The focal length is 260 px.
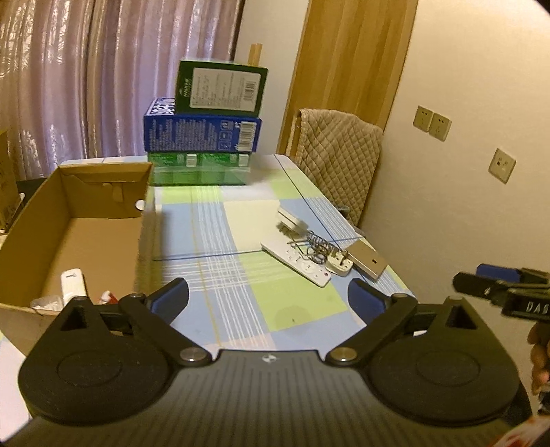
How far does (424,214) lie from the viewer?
89.4 centimetres

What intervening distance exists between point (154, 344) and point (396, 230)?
1.140 metres

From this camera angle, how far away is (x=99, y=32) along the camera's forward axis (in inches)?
34.16

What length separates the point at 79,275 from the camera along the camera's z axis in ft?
1.070

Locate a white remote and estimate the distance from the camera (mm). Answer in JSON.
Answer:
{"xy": [296, 262], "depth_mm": 467}

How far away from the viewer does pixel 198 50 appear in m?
1.221

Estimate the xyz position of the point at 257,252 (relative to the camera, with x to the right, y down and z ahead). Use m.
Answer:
(-0.024, 0.066, 0.494)

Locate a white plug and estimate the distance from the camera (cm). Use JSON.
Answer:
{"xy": [339, 265], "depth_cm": 47.2}

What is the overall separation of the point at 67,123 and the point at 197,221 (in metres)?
1.391

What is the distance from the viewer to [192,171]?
2.017 ft

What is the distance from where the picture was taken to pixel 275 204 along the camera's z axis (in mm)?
646

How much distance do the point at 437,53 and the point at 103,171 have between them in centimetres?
115.9

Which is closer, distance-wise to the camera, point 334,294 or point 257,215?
point 334,294

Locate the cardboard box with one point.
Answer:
(38, 220)

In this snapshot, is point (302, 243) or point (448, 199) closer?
point (302, 243)

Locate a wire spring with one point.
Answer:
(318, 245)

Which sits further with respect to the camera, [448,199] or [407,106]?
[407,106]

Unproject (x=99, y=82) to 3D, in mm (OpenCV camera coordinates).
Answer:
(-959, -768, 1065)

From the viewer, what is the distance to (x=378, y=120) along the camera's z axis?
3.236 feet

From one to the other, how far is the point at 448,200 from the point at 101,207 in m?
1.069

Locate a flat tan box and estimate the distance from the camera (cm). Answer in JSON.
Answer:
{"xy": [369, 259], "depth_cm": 49.9}

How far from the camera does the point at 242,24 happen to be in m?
1.147
